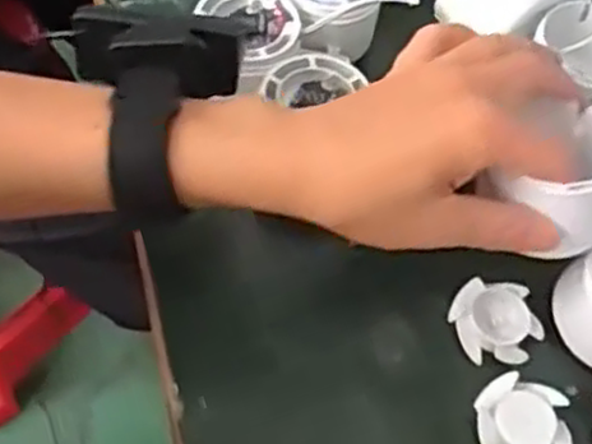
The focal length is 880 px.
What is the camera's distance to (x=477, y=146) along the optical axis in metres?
0.320

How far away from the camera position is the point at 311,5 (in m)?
0.454

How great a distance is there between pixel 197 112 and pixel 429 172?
9.1cm

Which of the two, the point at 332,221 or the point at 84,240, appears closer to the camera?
the point at 332,221

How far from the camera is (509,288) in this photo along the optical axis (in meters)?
0.427

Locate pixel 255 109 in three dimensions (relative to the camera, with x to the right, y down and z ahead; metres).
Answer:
(-0.016, -0.044, 0.341)

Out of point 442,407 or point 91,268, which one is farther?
point 91,268

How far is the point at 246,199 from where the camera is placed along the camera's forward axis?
13.06 inches

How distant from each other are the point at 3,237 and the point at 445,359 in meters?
0.431

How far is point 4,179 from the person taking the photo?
13.07 inches

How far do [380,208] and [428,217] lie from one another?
0.020 meters

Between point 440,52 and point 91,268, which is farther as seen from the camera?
point 91,268

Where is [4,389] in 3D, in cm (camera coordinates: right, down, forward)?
(-34.8, 19.9, 106.3)

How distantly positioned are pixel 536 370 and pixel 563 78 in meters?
0.136

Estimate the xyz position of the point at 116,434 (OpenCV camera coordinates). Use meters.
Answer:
(-0.218, 0.256, 1.087)

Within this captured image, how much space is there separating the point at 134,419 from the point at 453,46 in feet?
2.754

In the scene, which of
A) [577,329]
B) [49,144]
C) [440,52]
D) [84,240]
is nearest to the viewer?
[49,144]

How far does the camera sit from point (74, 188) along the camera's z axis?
1.102 ft

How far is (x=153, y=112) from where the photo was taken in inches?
12.96

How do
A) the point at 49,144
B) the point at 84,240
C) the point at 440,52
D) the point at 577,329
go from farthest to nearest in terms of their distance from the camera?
the point at 84,240, the point at 577,329, the point at 440,52, the point at 49,144

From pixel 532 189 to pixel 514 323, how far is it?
0.089m

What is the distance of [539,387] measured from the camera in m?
0.406

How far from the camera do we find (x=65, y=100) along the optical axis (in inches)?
13.18
